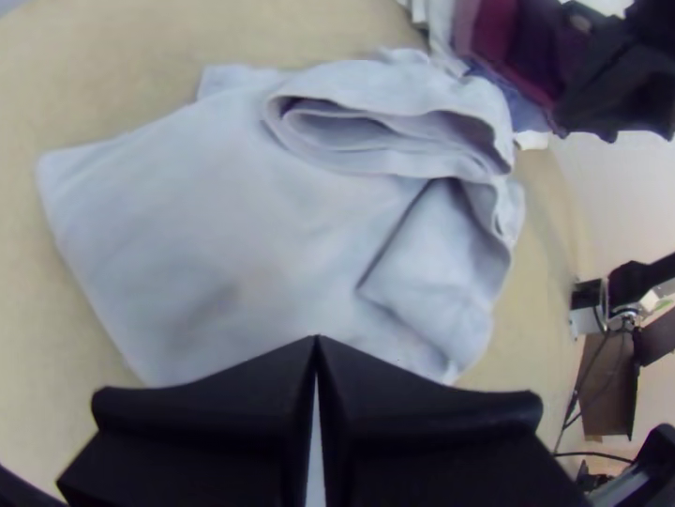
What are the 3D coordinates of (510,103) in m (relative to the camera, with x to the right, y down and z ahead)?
(0.234, -0.199, 0.356)

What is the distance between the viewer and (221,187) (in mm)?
148

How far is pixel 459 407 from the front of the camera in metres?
0.041

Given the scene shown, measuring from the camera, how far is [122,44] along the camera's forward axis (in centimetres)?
14.8

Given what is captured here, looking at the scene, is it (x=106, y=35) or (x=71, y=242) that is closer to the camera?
(x=71, y=242)

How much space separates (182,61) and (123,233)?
0.127 meters

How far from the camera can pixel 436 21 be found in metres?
0.312

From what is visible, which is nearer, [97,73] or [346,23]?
[97,73]

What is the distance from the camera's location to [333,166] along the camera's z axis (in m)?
0.158

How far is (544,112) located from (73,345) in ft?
1.850

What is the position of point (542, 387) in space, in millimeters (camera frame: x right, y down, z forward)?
(256, 161, 316)

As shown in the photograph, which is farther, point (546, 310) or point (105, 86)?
point (546, 310)

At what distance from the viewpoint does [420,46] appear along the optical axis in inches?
13.12

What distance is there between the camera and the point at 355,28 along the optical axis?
273 mm

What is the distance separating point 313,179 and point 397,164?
44 millimetres

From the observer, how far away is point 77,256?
11.3 cm

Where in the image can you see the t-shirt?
(198, 216)

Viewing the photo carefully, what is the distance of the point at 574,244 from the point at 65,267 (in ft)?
2.196
